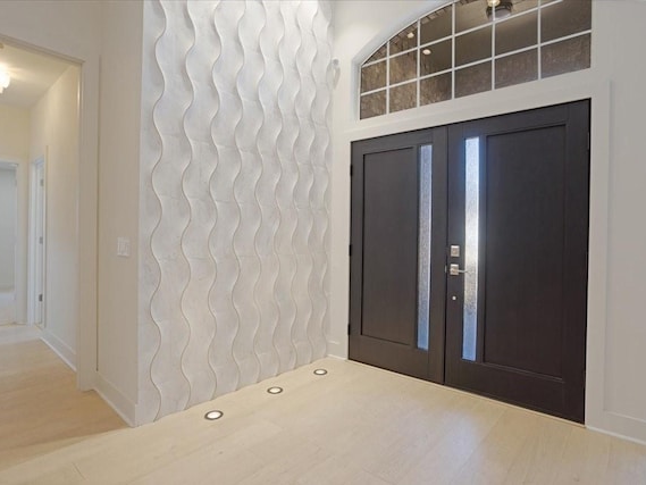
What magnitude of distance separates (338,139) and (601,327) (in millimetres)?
2678

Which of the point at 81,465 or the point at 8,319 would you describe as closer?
the point at 81,465

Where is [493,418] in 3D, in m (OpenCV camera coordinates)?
(1.18, 1.21, 2.52)

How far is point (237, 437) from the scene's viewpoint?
7.43 feet

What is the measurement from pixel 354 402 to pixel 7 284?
9.26 m

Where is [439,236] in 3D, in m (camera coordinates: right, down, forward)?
(0.99, -0.05, 3.11)

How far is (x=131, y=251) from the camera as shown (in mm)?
2493

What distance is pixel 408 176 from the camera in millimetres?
3316

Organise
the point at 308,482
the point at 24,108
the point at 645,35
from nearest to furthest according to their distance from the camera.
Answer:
the point at 308,482 < the point at 645,35 < the point at 24,108

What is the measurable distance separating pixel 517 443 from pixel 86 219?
343cm

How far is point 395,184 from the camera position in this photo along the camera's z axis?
3.40 metres

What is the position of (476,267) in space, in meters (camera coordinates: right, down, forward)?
(1.23, 0.20, 2.94)

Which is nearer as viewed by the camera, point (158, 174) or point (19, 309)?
point (158, 174)

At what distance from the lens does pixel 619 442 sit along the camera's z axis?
7.37 ft

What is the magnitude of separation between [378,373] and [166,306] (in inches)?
76.8

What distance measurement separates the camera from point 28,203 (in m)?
4.97

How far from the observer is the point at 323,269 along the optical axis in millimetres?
3742

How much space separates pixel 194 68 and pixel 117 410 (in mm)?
2490

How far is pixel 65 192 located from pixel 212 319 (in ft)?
7.91

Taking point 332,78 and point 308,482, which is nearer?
point 308,482

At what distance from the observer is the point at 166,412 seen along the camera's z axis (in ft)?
8.28

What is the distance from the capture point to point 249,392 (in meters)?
2.92

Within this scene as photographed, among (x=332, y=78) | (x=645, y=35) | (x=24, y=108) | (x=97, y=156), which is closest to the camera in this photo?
(x=645, y=35)
